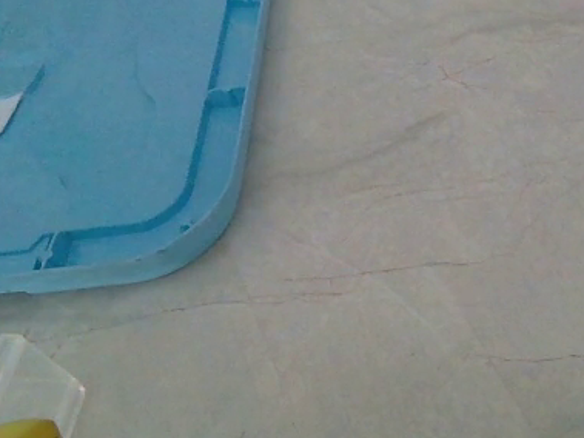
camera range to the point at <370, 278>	19.2 centimetres
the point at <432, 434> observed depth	15.7 centimetres
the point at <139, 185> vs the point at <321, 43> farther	The point at <321, 43>
